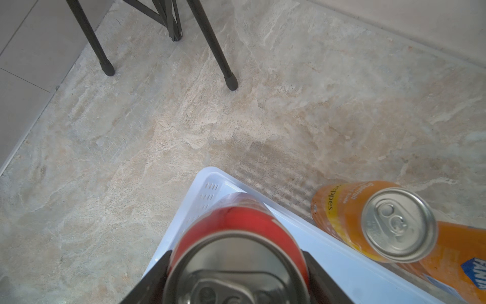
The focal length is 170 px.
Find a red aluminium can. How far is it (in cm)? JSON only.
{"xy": [238, 261], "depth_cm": 6.5}
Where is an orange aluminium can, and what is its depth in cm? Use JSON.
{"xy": [375, 215], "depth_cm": 14.0}
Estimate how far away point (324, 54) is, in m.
0.288
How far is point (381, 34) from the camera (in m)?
0.278
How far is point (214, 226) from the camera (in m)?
0.069
